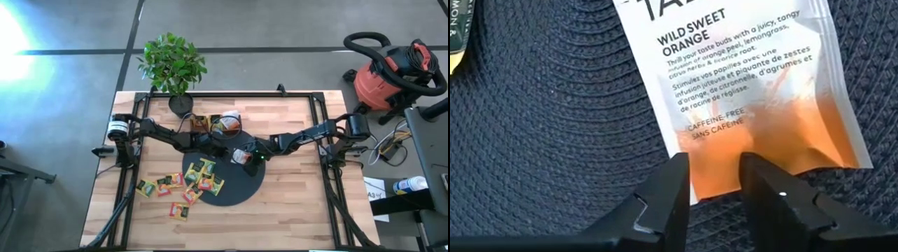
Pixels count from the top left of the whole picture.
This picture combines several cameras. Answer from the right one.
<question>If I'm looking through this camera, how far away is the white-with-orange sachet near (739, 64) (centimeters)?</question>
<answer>10.7 centimeters</answer>
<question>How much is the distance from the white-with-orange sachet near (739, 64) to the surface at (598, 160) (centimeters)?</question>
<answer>6.8 centimeters</answer>
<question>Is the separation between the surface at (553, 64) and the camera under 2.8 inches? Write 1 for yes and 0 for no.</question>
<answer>0</answer>
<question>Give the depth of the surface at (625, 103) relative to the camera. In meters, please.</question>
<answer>0.128 meters</answer>
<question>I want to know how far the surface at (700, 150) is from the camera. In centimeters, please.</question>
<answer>11.3 centimeters</answer>
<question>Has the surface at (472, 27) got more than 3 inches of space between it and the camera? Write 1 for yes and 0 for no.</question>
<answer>1</answer>
